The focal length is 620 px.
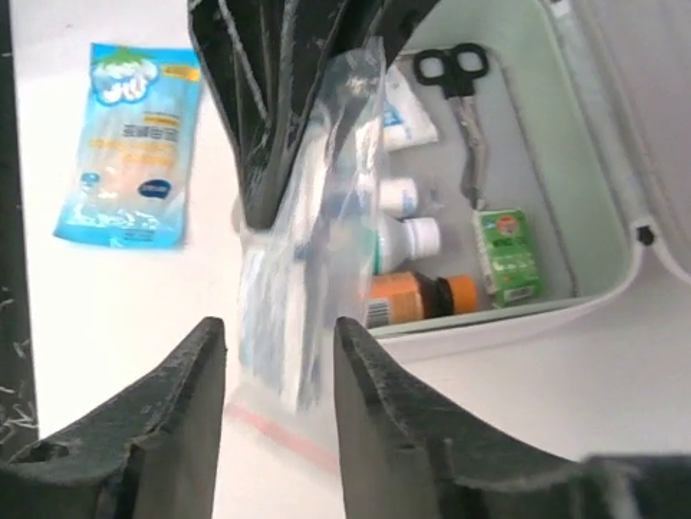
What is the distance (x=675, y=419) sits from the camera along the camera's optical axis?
0.451 metres

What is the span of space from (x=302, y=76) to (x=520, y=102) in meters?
0.366

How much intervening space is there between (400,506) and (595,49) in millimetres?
432

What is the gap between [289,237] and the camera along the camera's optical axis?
0.198 meters

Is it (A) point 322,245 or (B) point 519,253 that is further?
(B) point 519,253

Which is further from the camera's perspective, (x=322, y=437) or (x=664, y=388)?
(x=664, y=388)

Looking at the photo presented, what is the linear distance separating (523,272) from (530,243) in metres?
0.024

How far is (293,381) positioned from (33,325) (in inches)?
12.17

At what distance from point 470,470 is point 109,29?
1.783 ft

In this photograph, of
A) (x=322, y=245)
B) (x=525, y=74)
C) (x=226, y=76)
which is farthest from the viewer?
(x=525, y=74)

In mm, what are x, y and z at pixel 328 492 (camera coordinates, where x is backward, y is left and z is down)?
(-412, 12, 155)

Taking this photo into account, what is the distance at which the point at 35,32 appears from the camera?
508 mm

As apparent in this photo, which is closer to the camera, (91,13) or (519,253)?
(519,253)

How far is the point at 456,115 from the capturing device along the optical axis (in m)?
0.503

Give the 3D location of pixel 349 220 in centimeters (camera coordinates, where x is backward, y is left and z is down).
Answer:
(-19.1, -0.1, -1.2)

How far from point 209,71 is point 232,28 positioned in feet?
0.070

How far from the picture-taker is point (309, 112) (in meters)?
0.192

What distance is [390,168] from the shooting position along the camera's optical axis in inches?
18.96

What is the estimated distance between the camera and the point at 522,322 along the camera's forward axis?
387 millimetres

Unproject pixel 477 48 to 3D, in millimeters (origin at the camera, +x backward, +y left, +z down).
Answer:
(-522, -108, -175)

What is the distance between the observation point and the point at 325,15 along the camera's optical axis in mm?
174

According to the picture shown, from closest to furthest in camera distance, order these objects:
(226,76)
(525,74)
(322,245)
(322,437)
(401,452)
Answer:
(401,452)
(322,245)
(226,76)
(322,437)
(525,74)

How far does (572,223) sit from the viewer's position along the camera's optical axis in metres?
0.462
